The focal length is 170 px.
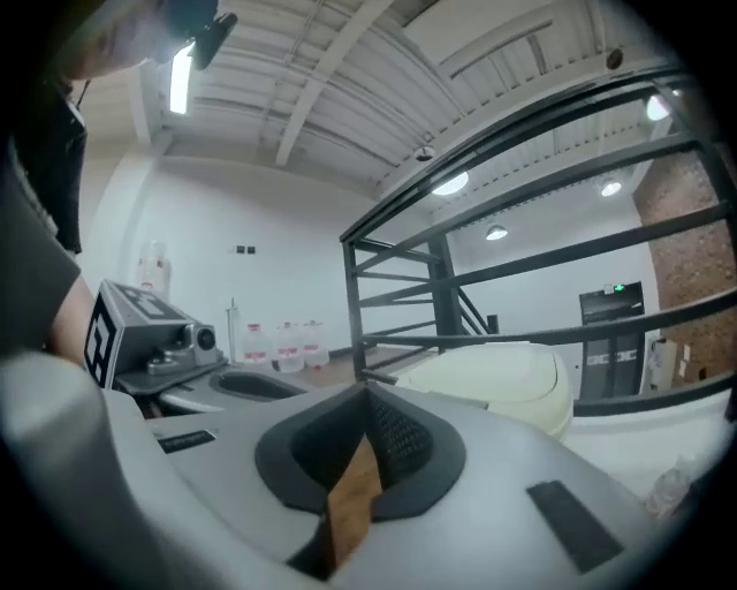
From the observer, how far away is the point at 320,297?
242.2 centimetres

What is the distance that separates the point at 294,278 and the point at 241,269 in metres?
0.696

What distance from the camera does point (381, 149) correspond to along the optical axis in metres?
2.534

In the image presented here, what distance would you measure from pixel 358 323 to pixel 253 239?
1.982 metres

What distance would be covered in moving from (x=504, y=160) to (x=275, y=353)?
536.4cm

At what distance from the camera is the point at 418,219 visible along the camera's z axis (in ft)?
13.849

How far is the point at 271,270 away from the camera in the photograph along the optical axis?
210.3 centimetres

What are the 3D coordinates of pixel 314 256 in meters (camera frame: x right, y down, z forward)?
(-0.782, -0.554, 2.479)

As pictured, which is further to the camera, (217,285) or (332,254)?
(332,254)

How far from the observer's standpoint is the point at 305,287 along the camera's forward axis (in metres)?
2.330

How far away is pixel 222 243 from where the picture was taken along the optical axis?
1790 millimetres

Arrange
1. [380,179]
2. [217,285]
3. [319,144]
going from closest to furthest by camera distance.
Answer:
[217,285], [319,144], [380,179]

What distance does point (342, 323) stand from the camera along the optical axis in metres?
2.551

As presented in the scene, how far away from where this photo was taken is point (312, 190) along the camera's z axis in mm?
2613

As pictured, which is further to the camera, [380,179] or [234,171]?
[380,179]

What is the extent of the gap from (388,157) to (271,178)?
81.91 inches

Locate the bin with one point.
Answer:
[507, 380]

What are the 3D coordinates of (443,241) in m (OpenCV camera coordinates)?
(0.791, -0.548, 1.694)
